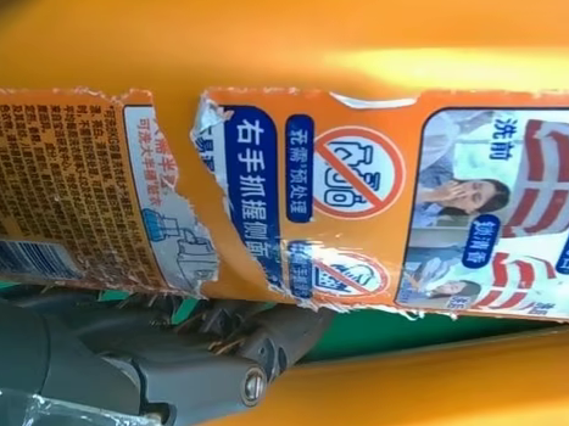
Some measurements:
The spot at pixel (235, 66) has a depth from the camera of 3 inches.
The spot at pixel (150, 96) has a depth from the camera of 3 inches.
The spot at pixel (230, 50) has a depth from the camera of 3 inches.
